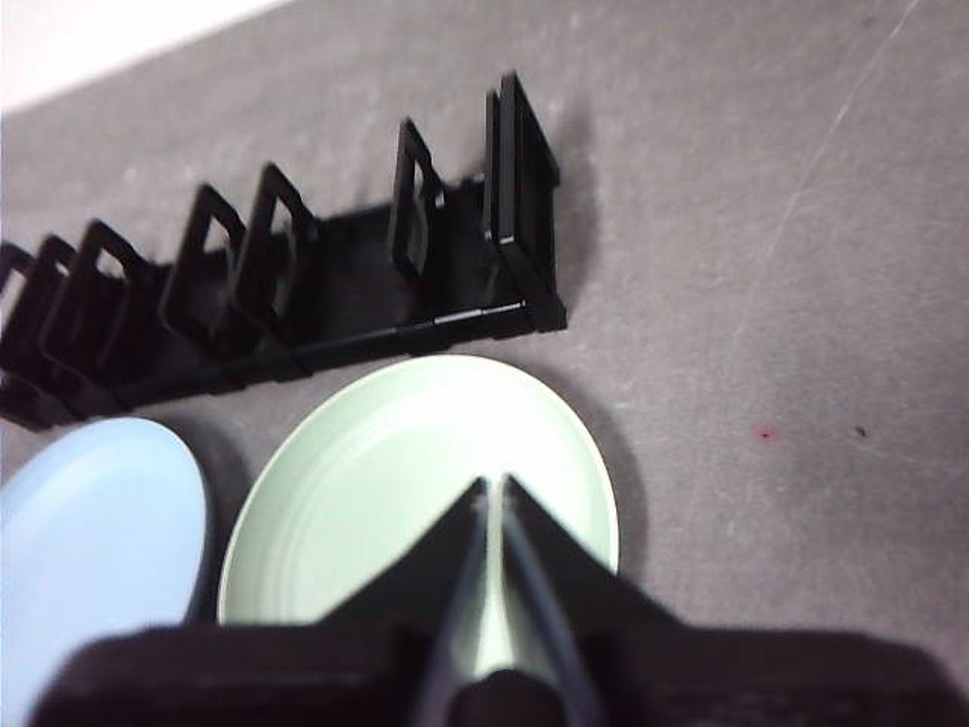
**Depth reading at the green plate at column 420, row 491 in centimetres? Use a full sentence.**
Looking through the camera, the green plate at column 420, row 491 is about 35.9 cm away.

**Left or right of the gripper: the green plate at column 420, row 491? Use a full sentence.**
To center on the green plate at column 420, row 491, the arm must translate left.

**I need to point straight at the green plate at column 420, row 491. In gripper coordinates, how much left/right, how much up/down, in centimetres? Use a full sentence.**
The in-plane displacement from the gripper axis to the green plate at column 420, row 491 amounts to 4.0 cm left and 12.1 cm down.

